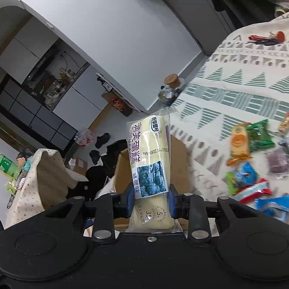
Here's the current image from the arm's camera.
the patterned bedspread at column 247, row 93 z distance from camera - 350mm
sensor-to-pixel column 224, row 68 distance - 461mm
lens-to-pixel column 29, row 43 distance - 1706mm
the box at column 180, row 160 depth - 336mm
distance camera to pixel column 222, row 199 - 84mm
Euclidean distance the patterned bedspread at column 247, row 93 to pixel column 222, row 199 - 379mm
